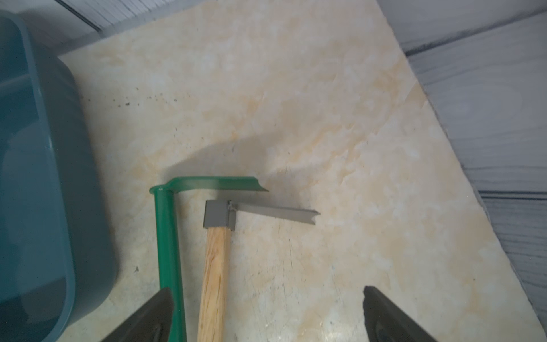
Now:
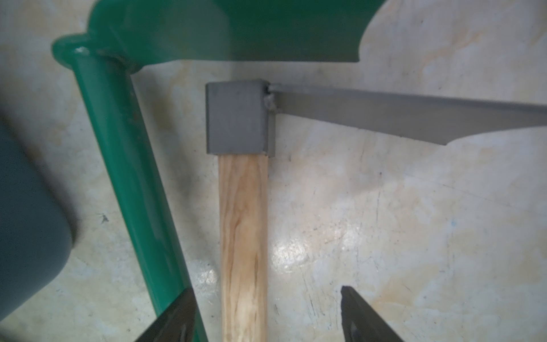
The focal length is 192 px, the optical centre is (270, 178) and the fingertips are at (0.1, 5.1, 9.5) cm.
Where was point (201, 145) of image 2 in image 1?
[200, 226]
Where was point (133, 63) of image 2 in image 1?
[176, 191]
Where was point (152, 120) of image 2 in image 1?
[178, 213]
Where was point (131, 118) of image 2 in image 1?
[172, 213]
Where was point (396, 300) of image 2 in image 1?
[313, 326]
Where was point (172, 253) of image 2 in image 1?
[178, 287]
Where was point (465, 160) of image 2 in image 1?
[328, 232]
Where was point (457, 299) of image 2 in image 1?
[351, 323]
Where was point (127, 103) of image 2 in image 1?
[171, 207]
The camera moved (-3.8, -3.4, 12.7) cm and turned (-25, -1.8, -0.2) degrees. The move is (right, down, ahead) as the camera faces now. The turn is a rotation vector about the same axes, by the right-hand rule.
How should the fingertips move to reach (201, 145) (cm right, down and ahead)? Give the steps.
Same point in image 1: (200, 226)
Lens distortion: small
With the camera's turn undone = (200, 226) rotated by (25, 1.8, 0.2) degrees = (208, 141)
Parallax in x = 208 - 201 = 7 px, too small to triangulate
Estimated depth ~ 12.3 cm
Right of the camera = (x - centre x) * depth / focal length = (201 - 270) * 12.3 / 192 = -4.4 cm
Down from the camera = (y - centre y) * depth / focal length = (145 - 178) * 12.3 / 192 = -2.1 cm
From the fingertips = (right, down, depth) - fingertips = (-4.4, -2.1, 12.3) - (0.1, 5.1, 9.5) = (-4.5, -7.2, 2.8) cm
Between the fingers? no
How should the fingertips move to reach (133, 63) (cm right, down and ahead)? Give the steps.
Same point in image 1: (176, 191)
Lens distortion: small
With the camera's turn undone = (176, 191) rotated by (25, 1.8, 0.2) degrees = (177, 104)
Parallax in x = 177 - 133 = 44 px
Pixels from centre = 177 - 270 = -93 px
Depth = (focal length * move right - pixels from centre * move ahead) / parallax = (192 * (-3.8) - (-93) * 12.7) / 44 = (-729.6 - (-1181.1)) / 44 = 451.5 / 44 = 10.3 cm
Right of the camera ~ -7.4 cm
Down from the camera ~ -5.8 cm
From the fingertips = (right, down, depth) - fingertips = (-7.4, -5.8, 10.3) - (0.1, 5.1, 9.5) = (-7.5, -10.9, 0.8) cm
Between the fingers? no
